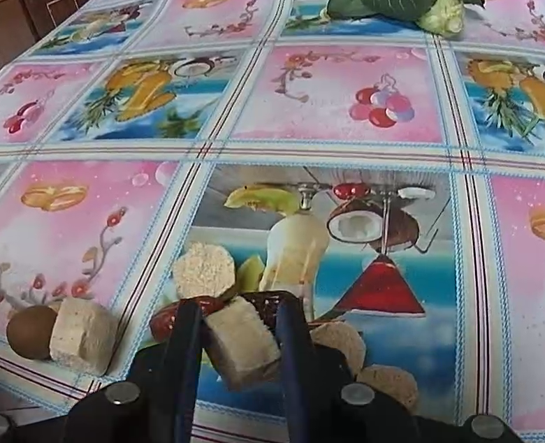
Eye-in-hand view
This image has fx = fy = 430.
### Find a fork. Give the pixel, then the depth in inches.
Not in the image

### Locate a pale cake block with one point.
242,339

